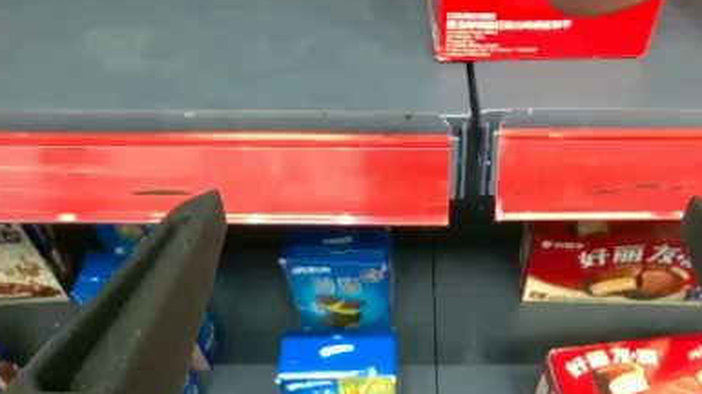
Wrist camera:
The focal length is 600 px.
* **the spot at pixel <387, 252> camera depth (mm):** 578
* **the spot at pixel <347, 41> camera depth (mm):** 304
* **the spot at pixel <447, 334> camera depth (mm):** 657
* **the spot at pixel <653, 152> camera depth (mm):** 246
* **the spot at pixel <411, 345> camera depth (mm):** 654
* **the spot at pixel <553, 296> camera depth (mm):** 664
